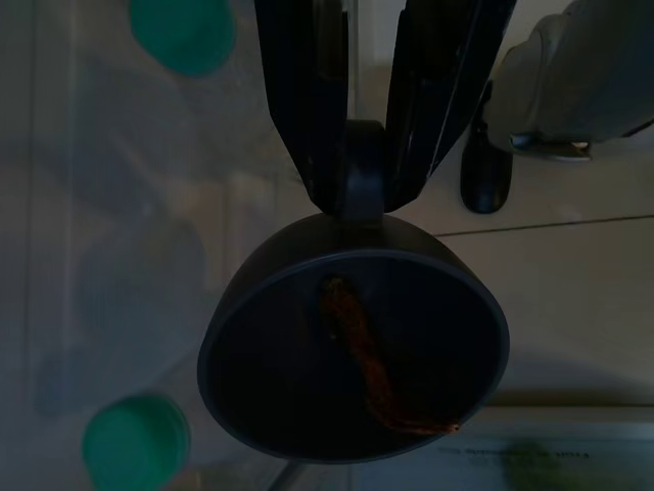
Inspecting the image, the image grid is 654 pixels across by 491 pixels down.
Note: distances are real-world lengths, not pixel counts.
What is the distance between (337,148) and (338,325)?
0.342 ft

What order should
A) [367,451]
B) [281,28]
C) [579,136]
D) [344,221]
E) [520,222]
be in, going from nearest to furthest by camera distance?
[281,28] < [344,221] < [367,451] < [579,136] < [520,222]

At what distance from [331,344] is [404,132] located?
0.406ft

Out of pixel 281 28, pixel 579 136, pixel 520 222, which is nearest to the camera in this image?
pixel 281 28

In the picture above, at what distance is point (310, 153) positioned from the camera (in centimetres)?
7.9

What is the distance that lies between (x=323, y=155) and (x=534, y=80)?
30.6cm

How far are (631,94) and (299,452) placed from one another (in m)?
0.25

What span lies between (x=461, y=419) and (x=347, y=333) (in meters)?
0.05

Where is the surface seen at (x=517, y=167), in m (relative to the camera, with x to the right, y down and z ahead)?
(0.297, -0.133, 0.629)

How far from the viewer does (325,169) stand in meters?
0.08

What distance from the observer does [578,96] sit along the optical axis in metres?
0.26

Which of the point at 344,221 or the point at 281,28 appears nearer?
the point at 281,28

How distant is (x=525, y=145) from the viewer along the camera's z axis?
0.33m

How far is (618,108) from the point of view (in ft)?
0.79

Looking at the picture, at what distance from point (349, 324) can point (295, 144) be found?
3.93 inches

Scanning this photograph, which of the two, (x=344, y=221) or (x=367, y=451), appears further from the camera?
(x=367, y=451)

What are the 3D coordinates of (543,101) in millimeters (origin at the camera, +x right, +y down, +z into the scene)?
(162, -113, 302)

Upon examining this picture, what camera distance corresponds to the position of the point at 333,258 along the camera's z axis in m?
0.09

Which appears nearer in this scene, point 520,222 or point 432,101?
point 432,101

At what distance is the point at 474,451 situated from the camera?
0.52 metres

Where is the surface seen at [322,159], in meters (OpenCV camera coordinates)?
(-0.001, -0.019, 0.080)

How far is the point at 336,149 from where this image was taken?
0.08m

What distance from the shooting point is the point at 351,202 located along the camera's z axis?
92mm
